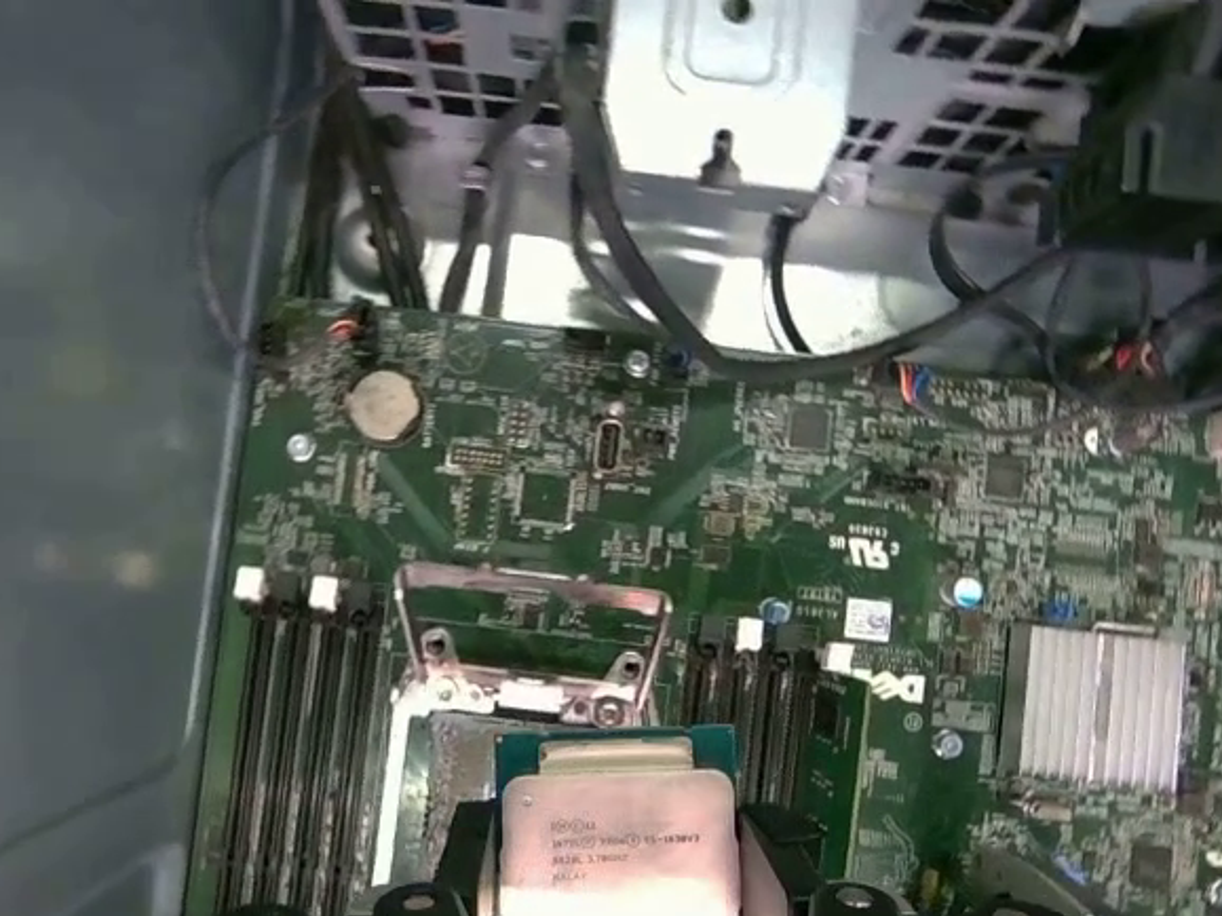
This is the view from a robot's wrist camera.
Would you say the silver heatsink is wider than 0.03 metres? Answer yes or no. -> yes
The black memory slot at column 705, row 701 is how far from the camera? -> 0.236 metres
